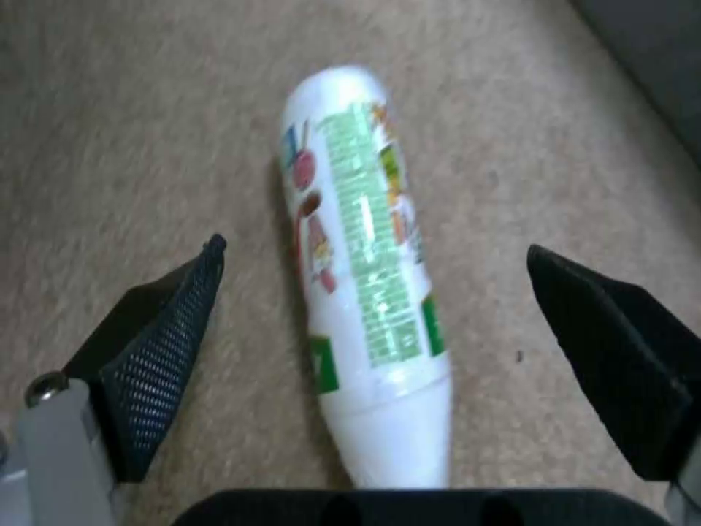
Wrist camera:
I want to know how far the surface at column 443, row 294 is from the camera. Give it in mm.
About 196 millimetres.
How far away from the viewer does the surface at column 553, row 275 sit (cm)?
Roughly 10.6 centimetres.
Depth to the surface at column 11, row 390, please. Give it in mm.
108 millimetres, roughly.
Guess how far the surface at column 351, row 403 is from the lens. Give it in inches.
4.6 inches, roughly.
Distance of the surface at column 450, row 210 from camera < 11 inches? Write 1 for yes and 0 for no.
1
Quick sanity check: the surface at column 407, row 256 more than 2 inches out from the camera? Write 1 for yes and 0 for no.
1
